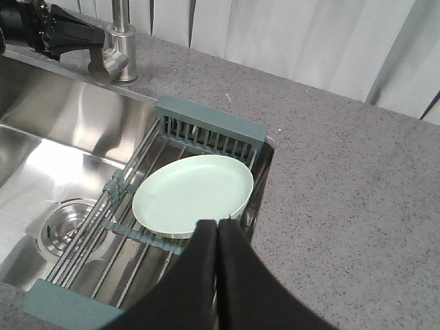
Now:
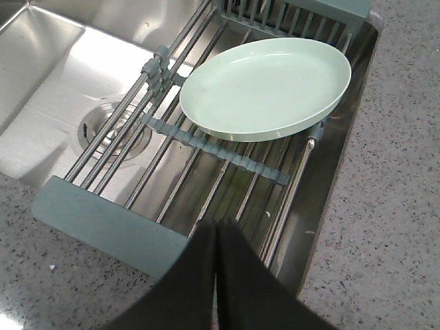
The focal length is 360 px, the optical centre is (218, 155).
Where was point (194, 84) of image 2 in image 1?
[143, 192]
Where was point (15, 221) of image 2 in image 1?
[11, 317]
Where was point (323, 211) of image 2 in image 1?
hidden
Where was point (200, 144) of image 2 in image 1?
[149, 240]
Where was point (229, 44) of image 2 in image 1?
[170, 156]
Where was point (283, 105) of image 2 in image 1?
[209, 207]
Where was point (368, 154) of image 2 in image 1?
[267, 242]
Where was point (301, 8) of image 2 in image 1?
[220, 134]
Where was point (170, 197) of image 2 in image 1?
[126, 286]
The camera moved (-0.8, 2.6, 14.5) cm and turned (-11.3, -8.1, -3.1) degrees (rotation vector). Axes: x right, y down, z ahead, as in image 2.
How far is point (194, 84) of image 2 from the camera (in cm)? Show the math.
Match in image 1: (143, 192)
Lens distortion: small
Corrected for the turn = (143, 192) rotated by (11.3, 8.1, 3.1) degrees = (195, 118)
Disparity in y = 118 − 84 = 34 px
Pixels from centre = 118 − 155 = -37 px
Depth = (focal length × move down − pixels from centre × move ahead) / disparity = (360 × 2.6 − (-37) × 14.5) / 34 = (936 − (-536.5)) / 34 = 1472.5 / 34 = 43.3 cm
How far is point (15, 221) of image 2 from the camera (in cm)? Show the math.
Match in image 1: (11, 317)
Lens distortion: small
Corrected for the turn = (11, 317) rotated by (11.3, 8.1, 3.1) degrees = (78, 222)
Disparity in x = 78 − 15 = 63 px
Pixels from centre = 78 − 218 = -140 px
Depth = (focal length × move right − pixels from centre × move ahead) / disparity = (360 × (-0.8) − (-140) × 14.5) / 63 = (-288 − (-2030)) / 63 = 1742 / 63 = 27.7 cm
